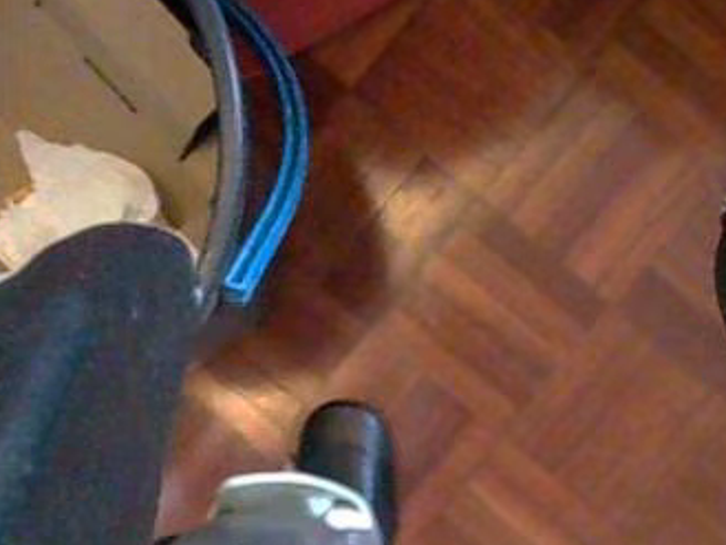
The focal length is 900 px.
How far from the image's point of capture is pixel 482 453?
62.9 cm

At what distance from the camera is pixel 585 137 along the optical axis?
63.1 cm

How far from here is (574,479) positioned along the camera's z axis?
62.0 centimetres

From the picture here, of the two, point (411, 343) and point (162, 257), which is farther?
point (411, 343)

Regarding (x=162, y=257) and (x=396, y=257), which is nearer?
(x=162, y=257)

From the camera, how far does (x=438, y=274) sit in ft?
2.096

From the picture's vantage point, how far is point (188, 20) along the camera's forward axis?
433mm

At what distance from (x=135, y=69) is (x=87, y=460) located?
1.390 ft

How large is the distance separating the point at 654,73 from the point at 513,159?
0.116 meters

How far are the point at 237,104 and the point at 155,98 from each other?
0.114 m

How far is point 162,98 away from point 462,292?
261 mm

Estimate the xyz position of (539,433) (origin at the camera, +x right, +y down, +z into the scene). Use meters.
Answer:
(0.127, 0.116, 0.625)

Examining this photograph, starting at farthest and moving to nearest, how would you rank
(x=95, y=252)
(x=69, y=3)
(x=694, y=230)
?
(x=694, y=230)
(x=69, y=3)
(x=95, y=252)

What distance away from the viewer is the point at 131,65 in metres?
0.466

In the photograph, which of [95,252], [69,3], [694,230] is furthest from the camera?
[694,230]

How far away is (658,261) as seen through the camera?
0.620m

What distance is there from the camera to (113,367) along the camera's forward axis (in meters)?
0.074

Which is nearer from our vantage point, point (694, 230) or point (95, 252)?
point (95, 252)

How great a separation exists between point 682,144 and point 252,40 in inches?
12.55

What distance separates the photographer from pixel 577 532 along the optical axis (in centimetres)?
61.7

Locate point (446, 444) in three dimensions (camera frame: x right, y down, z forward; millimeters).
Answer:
(61, 125, 631)

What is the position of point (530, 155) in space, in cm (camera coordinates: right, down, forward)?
(12.0, -8.2, 63.5)

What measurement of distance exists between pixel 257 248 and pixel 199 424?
0.309 metres
